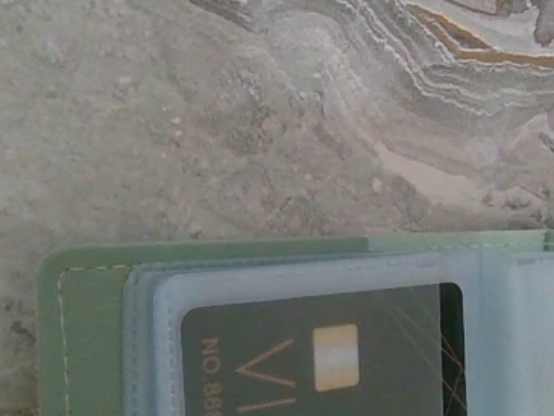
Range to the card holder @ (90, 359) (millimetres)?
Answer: 93
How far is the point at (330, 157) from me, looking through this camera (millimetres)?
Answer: 119
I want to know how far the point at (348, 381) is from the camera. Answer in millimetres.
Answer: 105
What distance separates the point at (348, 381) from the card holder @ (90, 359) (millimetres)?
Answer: 43
